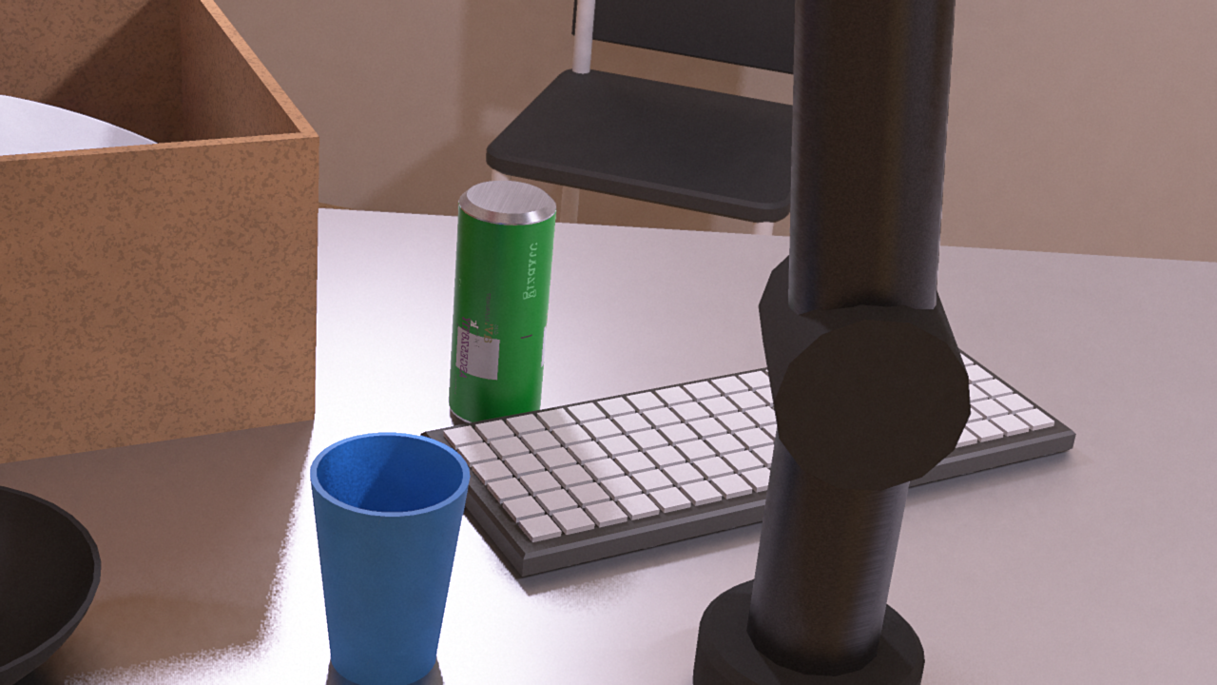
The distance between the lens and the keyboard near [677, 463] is 39.2 inches.
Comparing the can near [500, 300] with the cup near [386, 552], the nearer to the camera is the cup.
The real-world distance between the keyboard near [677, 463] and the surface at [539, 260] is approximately 5.2 inches.
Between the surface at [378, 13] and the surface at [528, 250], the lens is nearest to the surface at [528, 250].
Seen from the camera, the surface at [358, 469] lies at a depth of 32.9 inches.
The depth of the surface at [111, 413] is 38.6 inches.
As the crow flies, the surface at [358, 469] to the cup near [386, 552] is 2.4 inches.
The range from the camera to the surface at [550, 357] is 44.3 inches.
